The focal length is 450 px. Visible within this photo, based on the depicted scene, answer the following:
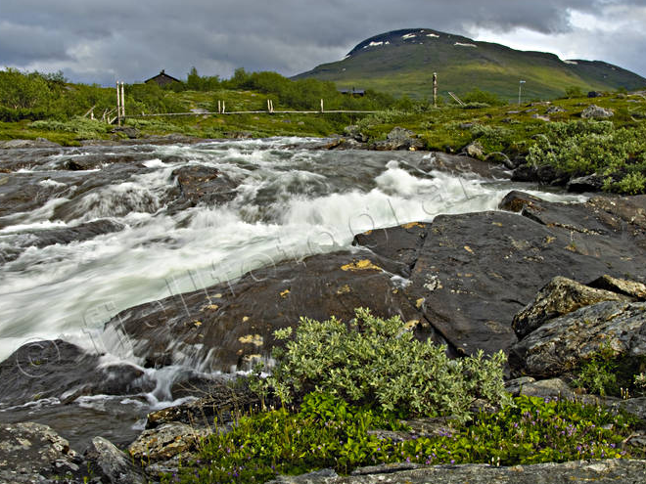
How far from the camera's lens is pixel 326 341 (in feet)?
20.8

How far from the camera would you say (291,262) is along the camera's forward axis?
11454mm

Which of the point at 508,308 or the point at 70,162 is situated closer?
the point at 508,308

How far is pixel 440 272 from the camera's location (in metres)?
10.5

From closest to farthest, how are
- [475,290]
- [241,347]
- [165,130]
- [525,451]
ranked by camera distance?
1. [525,451]
2. [241,347]
3. [475,290]
4. [165,130]

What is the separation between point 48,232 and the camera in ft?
51.4

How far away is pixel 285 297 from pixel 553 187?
15.1 meters

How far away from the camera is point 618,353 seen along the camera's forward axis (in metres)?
5.71

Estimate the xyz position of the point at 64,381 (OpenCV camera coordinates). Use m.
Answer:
(-4.53, 2.45, 8.00)

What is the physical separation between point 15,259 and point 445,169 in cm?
1878

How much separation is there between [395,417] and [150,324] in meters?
5.99

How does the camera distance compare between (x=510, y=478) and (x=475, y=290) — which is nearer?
(x=510, y=478)

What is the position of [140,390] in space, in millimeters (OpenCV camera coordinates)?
(-3109, 2536, 7751)

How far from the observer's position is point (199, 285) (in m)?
11.2

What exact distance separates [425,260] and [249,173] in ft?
40.0

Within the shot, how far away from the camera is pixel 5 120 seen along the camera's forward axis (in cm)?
5684

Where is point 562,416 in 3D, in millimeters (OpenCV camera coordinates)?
(2540, 1848, 4691)

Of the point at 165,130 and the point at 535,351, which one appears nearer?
the point at 535,351

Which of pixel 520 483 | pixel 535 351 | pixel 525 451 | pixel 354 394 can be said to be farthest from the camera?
pixel 535 351

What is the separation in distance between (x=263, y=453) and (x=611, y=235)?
12.0m

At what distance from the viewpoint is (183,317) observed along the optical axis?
30.1 feet

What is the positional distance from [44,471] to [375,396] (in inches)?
135

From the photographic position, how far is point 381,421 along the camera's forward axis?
4.93 m
